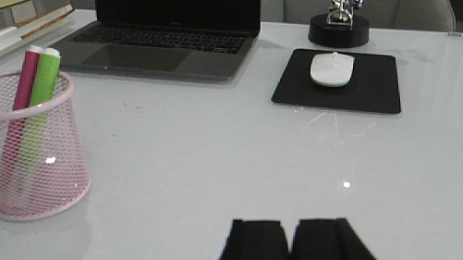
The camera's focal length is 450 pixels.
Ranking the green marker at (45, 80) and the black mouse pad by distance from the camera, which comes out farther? The black mouse pad.
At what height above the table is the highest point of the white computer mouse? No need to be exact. 26 mm.
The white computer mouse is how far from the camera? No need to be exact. 625 mm.
